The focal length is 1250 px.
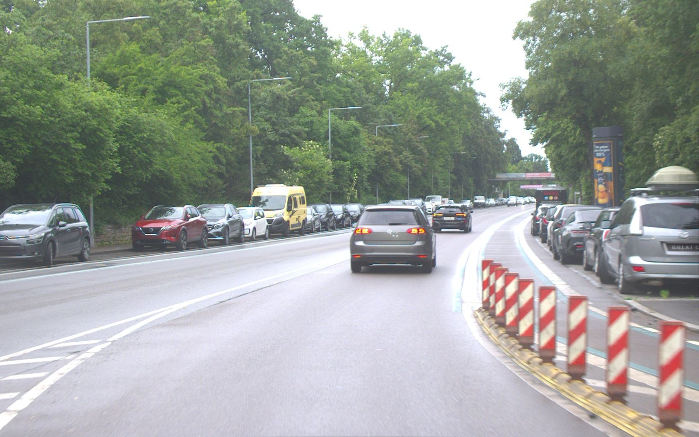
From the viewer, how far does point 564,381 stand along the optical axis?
9.92 metres

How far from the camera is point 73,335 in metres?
14.0

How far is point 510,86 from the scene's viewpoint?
65170 millimetres

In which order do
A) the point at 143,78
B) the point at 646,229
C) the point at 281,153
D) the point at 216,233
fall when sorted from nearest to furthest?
the point at 646,229
the point at 216,233
the point at 143,78
the point at 281,153

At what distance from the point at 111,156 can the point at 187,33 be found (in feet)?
93.4

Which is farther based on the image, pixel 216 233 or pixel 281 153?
pixel 281 153

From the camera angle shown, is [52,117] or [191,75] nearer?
[52,117]

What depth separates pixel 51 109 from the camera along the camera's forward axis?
124 feet

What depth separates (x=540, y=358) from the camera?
1093 centimetres

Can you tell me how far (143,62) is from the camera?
184ft

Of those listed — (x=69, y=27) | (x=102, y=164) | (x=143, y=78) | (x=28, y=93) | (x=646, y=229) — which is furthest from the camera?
(x=143, y=78)

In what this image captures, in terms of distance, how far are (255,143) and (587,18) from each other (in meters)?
18.4

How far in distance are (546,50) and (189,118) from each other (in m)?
21.5

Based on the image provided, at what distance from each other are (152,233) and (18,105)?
24.7ft

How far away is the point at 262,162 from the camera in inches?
2689

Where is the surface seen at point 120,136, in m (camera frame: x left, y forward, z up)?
(7.35, 40.42, 2.51)

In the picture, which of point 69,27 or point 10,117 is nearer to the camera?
point 10,117

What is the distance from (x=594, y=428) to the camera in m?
8.14

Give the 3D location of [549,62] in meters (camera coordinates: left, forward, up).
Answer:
(-10.73, 66.26, 7.97)

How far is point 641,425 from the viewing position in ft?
26.1

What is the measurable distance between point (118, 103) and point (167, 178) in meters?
13.3

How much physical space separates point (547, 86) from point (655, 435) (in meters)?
56.8

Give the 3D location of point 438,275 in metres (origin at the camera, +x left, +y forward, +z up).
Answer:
(-1.85, 25.15, -1.22)
